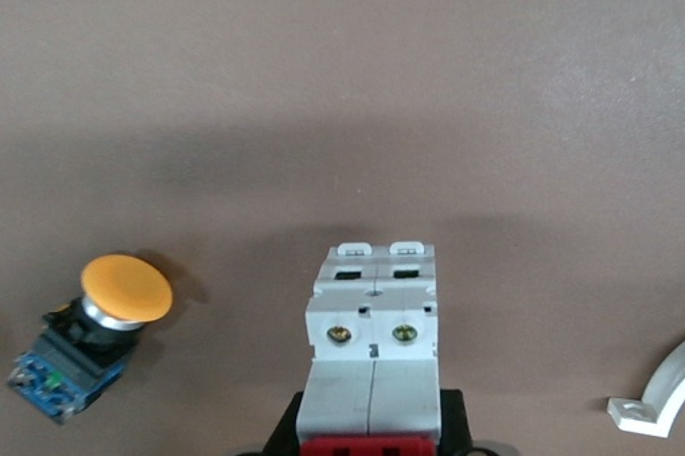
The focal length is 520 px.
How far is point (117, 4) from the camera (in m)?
0.230
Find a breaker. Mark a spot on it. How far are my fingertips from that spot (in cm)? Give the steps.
Where the fingertips would meet: at (376, 417), depth ≈ 16.4 cm
Breaker: at (370, 408), depth ≈ 13.0 cm
Ahead = object depth - fingertip depth = 13.0 - 16.4 = -3.4 cm
Right of the fingertips ≈ 0.1 cm
Down from the fingertips ≈ -1.5 cm
Straight-line distance = sqrt(ahead^2 + right^2 + down^2) = sqrt((-3.4)^2 + 0.1^2 + (-1.5)^2) = 3.7 cm
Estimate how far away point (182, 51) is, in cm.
23.2
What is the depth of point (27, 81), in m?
0.241
